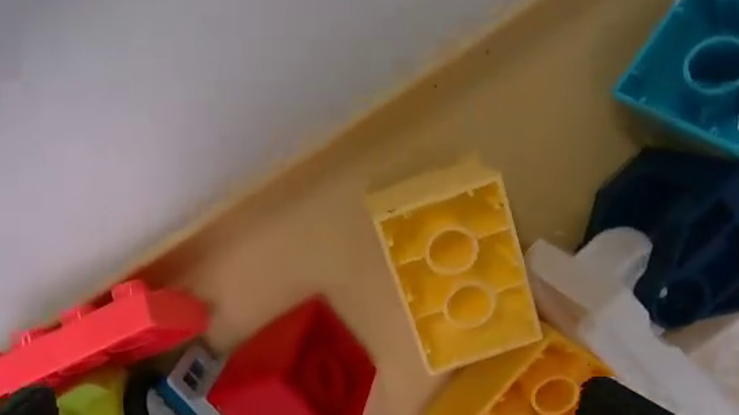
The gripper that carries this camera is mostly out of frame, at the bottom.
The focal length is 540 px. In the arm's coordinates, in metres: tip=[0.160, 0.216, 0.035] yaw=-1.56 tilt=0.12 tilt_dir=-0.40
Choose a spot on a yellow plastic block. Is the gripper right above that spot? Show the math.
Yellow plastic block: pixel (444, 222)
Spot straight below the gripper: (307, 254)
Error right in the picture ≈ 0.033 m
Error up in the picture ≈ 0.019 m
Picture right, in the arm's axes = (cos(yaw), sin(yaw)) = (cos(-1.56), sin(-1.56)) = (0.011, -1.000)
Picture up, in the arm's axes = (-sin(yaw), cos(yaw)) = (1.000, 0.011)
Move = error right * picture right + error up * picture up = 0.033 * (0.011, -1.000) + 0.019 * (1.000, 0.011) = (0.019, -0.033) m
New position = tip + move = (0.160, 0.216) + (0.019, -0.033) = (0.179, 0.183) m
Distance to move = sqrt(0.019^2 + (-0.033)^2) = 0.038 m
Lined up (within 0.02 m)? 0.038 >= 0.02, so no
